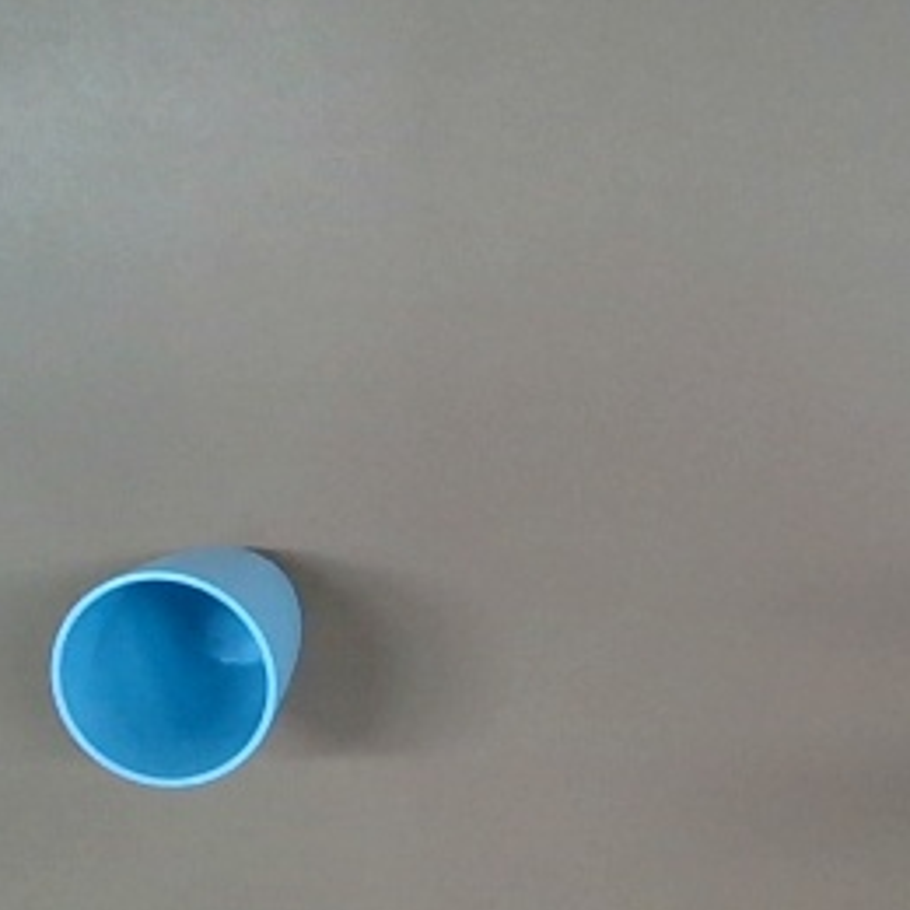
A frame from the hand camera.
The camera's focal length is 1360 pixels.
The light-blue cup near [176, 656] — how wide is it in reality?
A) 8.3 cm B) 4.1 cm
A)
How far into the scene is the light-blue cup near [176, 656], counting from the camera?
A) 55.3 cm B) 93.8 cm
A)
